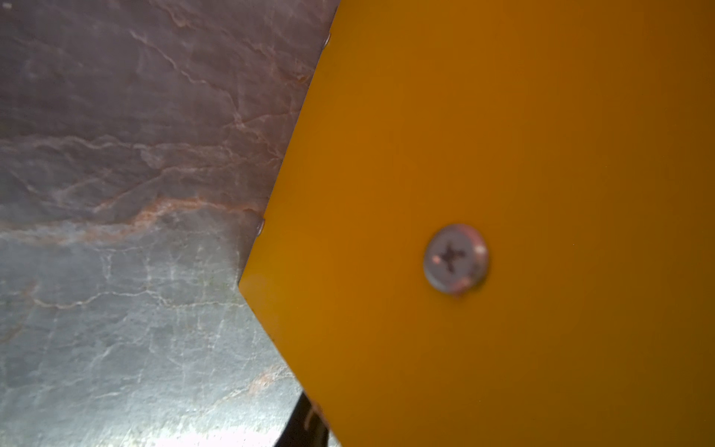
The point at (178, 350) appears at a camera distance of 5 inches.
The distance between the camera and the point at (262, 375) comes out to 6 inches.
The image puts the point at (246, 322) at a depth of 6 inches.
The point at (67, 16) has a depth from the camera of 4 inches.
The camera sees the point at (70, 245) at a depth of 4 inches.
